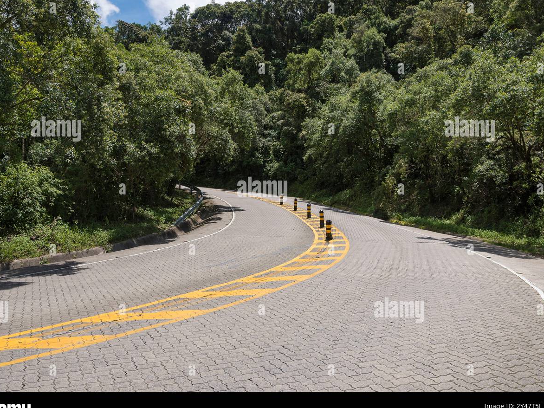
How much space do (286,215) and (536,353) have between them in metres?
19.2

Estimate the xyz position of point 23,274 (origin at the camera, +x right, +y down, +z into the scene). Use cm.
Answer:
(-659, 186, 981)

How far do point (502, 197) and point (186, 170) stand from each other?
56.8ft

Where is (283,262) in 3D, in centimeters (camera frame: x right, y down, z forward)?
(35, 177, 1137)

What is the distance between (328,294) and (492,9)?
3812 cm

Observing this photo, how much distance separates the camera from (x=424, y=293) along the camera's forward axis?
26.1 ft

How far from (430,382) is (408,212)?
23047 mm

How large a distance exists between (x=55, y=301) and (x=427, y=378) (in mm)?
6812

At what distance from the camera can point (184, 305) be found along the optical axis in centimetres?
707

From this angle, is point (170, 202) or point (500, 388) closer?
point (500, 388)

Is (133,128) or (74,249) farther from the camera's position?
(133,128)

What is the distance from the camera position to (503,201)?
19.8 metres

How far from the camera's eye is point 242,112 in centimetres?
3188

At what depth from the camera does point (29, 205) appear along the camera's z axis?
13.0m

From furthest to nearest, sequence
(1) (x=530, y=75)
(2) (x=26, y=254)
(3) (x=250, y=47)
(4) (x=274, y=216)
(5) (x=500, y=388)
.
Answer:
(3) (x=250, y=47), (4) (x=274, y=216), (1) (x=530, y=75), (2) (x=26, y=254), (5) (x=500, y=388)

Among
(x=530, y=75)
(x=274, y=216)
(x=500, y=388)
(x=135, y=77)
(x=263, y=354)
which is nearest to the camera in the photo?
(x=500, y=388)

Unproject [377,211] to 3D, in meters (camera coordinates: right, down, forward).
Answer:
(7.61, 0.55, 27.41)

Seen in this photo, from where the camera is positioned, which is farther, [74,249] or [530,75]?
[530,75]

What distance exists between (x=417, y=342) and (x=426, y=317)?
1.22 metres

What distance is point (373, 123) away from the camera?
30.0m

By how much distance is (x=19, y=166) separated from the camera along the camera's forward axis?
1336 centimetres

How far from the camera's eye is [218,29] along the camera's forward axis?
75875 mm

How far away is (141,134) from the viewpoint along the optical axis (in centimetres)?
1625
